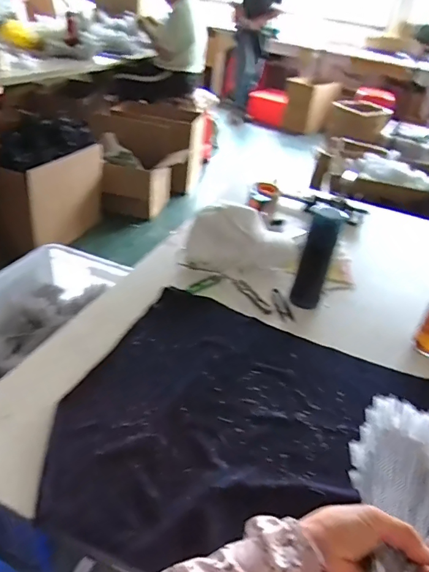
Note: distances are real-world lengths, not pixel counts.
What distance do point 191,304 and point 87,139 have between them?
1.630 metres

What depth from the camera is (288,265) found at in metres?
0.961

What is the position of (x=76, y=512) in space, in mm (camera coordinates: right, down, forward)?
(-158, 260, 510)

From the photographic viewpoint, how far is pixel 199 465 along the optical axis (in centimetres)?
57.4

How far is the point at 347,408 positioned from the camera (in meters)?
0.695

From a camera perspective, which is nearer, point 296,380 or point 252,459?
point 252,459

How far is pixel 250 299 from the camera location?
89.9 centimetres

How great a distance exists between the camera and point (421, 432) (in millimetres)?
476

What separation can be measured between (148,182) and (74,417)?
2.109 metres

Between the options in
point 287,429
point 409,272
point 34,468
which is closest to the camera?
point 34,468

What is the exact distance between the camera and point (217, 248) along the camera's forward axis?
0.949m

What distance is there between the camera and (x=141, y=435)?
0.603 m

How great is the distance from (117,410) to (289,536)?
0.360m

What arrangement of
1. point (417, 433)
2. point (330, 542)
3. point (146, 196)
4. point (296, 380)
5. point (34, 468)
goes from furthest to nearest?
point (146, 196) → point (296, 380) → point (34, 468) → point (417, 433) → point (330, 542)

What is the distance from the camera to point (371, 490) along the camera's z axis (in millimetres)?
456

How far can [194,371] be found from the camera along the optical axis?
2.266ft

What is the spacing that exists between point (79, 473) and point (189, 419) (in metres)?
0.158

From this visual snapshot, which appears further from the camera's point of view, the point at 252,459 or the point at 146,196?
the point at 146,196

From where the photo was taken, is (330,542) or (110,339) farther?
(110,339)

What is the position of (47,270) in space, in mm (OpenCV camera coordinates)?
(-512, -46, 1363)

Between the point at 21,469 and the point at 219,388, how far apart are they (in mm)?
291

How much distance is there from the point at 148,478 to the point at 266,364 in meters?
0.282

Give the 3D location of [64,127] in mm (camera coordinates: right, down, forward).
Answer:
(-677, -715, 2007)
